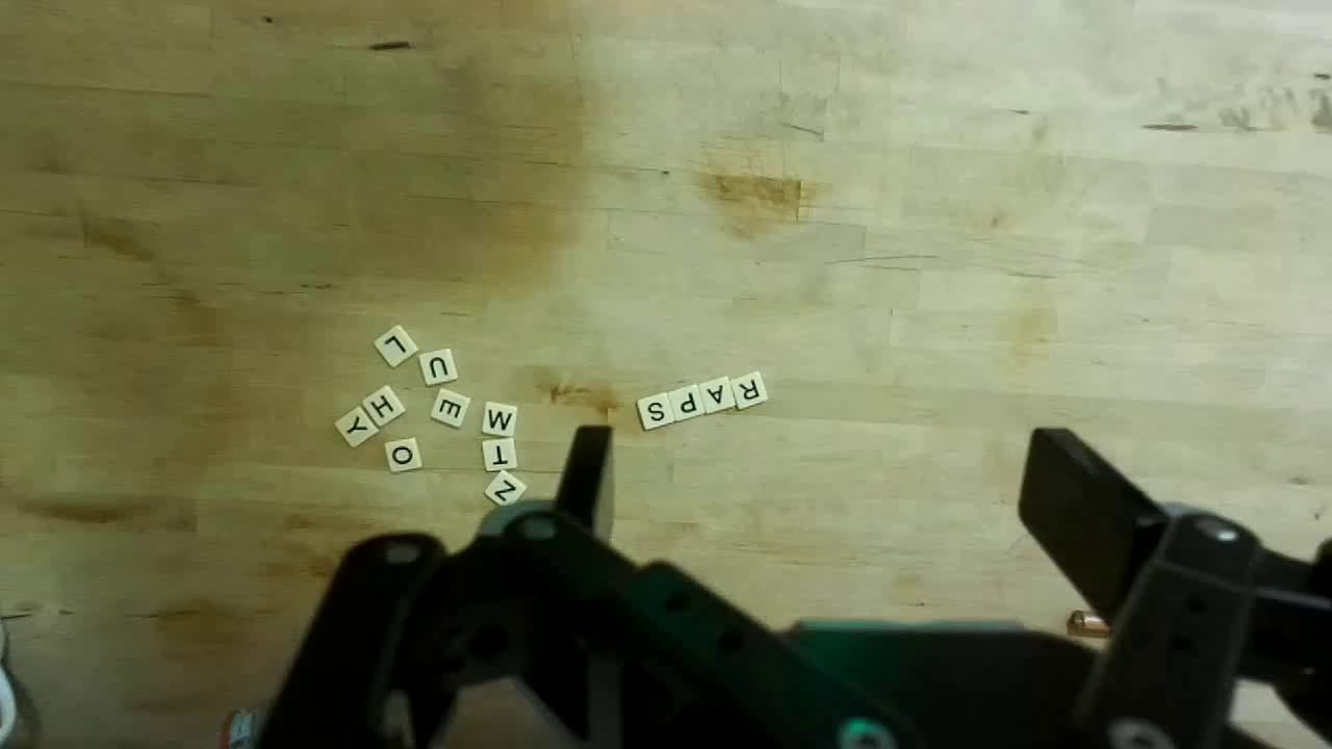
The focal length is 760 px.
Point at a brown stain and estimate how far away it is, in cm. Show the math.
Position in the image: (756, 201)
Edge pixels: (752, 236), (755, 174)
Size in pixels = sqrt((755 - 752)^2 + (236 - 174)^2) = 62 px
Actual size: about 3.4 cm
Depth = focal length * actual size / size in pixels = 760 * 3.4 / 62 = 41.7 cm
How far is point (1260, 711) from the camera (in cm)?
50.8
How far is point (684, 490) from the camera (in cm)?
46.3
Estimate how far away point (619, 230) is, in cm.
43.9
